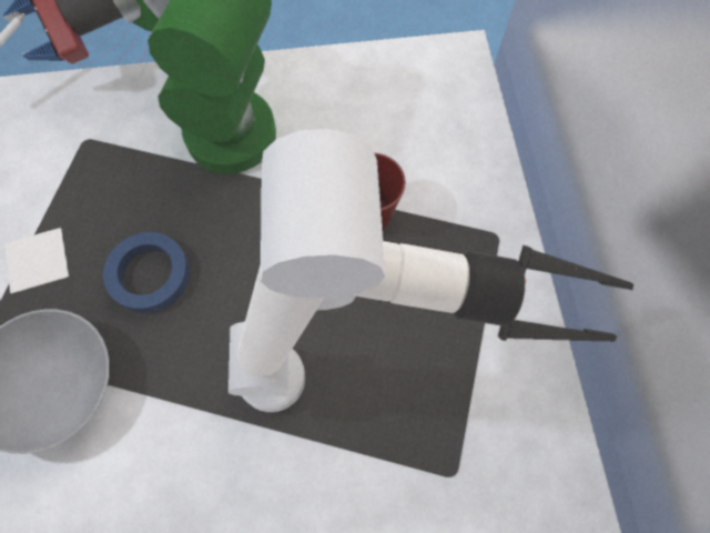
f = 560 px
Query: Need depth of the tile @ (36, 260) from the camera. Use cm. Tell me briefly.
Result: Approximately 81.0 cm.
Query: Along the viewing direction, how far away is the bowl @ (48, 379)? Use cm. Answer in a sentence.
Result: I'd say 74.6 cm.
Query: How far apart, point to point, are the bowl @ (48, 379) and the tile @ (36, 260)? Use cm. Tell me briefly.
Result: Estimated: 17.8 cm.
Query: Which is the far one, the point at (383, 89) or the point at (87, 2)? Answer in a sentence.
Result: The more distant is the point at (383, 89).
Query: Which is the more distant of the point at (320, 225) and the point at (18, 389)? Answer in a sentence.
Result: That would be the point at (18, 389).
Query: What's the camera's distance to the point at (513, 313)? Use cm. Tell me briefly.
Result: Around 48.8 cm.
